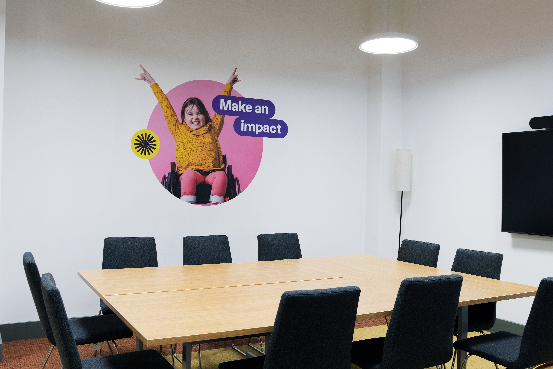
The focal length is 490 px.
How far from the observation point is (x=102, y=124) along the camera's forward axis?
5058 millimetres

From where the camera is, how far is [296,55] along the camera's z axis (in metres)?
6.17

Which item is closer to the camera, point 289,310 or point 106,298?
point 289,310

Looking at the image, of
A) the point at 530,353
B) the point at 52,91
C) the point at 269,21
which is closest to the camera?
the point at 530,353

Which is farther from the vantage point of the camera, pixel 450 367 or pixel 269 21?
pixel 269 21

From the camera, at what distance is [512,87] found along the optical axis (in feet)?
16.9

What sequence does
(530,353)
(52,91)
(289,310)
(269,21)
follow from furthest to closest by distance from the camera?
(269,21) → (52,91) → (530,353) → (289,310)

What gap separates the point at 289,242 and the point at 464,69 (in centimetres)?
292

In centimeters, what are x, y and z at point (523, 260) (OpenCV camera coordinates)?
(251, 77, 501)

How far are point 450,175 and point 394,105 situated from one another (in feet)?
4.28

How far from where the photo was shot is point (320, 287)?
10.8 ft

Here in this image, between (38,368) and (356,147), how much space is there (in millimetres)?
4485

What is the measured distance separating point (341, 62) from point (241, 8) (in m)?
1.53

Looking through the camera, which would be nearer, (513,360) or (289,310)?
(289,310)

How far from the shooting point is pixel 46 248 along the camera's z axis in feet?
15.8

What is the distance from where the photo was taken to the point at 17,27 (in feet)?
15.4

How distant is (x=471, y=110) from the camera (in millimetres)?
5622

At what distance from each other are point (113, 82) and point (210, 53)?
1161mm

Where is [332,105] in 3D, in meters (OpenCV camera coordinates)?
(0.74, -1.04, 6.44)

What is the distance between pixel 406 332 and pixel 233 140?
3591 mm

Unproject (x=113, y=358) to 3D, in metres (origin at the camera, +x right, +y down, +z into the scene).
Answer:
(-0.92, 0.98, 2.76)

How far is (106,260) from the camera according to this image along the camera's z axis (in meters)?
4.13

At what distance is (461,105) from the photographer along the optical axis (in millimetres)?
5755
